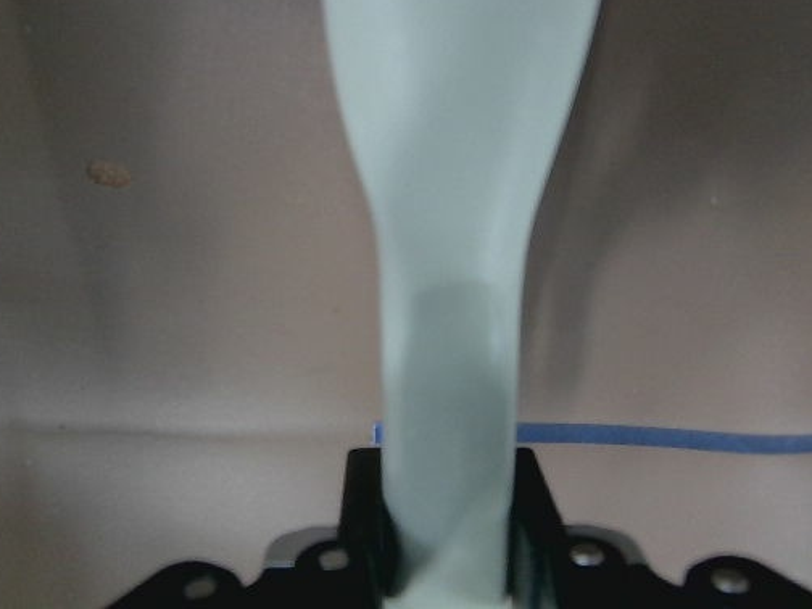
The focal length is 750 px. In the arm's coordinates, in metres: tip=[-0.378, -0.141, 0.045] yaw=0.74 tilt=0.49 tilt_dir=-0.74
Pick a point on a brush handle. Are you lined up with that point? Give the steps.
Brush handle: at (461, 158)
Going straight down, the gripper lands at: (425, 307)
Offset right in the picture ~ 0.002 m
Offset up in the picture ~ 0.075 m
Picture right, in the arm's axes = (cos(yaw), sin(yaw)) = (cos(0.74), sin(0.74)) = (0.738, 0.674)
Picture up, in the arm's axes = (-sin(yaw), cos(yaw)) = (-0.674, 0.738)
Move = offset right * picture right + offset up * picture up = 0.002 * (0.738, 0.674) + 0.075 * (-0.674, 0.738) = (-0.049, 0.057) m
New position = tip + move = (-0.378, -0.141) + (-0.049, 0.057) = (-0.427, -0.084) m
Distance to move = sqrt((-0.049)**2 + 0.057**2) = 0.075 m
Lined up (within 0.02 m)? 0.075 >= 0.02, so no
